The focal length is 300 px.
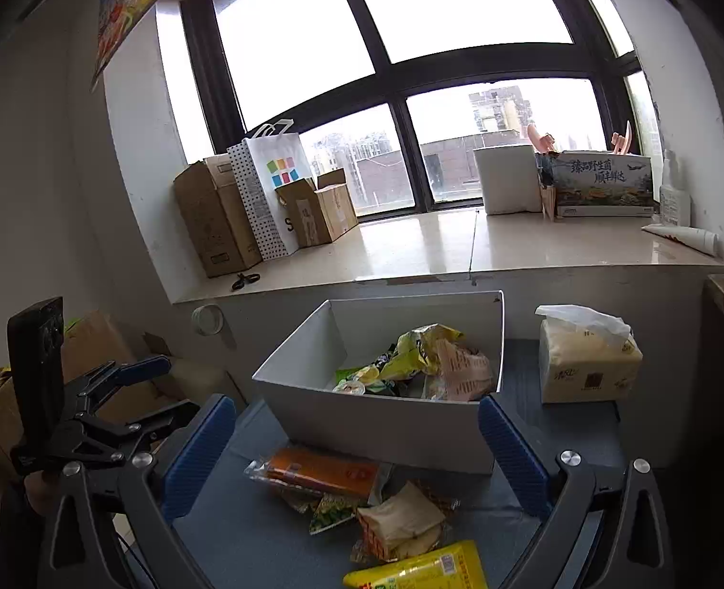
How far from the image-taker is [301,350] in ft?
1.41

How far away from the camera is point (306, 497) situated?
0.865ft

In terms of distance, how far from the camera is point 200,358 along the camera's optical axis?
36.40 inches

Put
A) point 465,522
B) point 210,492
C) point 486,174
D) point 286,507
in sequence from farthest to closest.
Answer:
point 486,174
point 210,492
point 286,507
point 465,522

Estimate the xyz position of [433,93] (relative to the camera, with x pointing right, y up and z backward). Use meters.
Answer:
(0.237, 0.658, -0.774)

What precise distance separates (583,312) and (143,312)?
1.39 m

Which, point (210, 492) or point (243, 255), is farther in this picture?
point (243, 255)

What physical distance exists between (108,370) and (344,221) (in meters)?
0.84

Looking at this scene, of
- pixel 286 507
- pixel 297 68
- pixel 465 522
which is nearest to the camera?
pixel 465 522

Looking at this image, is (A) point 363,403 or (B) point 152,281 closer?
(A) point 363,403

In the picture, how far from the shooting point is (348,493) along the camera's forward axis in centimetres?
24.9

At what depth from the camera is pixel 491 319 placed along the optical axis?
38.6 cm

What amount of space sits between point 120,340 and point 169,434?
1.03 meters

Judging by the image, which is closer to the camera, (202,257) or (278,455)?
(278,455)

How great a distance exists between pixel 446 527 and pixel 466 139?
0.98m

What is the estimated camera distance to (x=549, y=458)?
6.2 cm

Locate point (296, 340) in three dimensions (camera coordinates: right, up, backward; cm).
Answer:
(-9.6, -6.8, -42.2)

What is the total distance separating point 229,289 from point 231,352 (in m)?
0.20

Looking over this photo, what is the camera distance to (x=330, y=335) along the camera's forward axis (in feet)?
1.64

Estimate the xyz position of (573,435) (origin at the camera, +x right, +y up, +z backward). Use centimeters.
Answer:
(25.2, -16.1, -25.1)

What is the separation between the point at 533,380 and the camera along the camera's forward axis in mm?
353

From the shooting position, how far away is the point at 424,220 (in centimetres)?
83.7

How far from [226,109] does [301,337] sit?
118.9cm
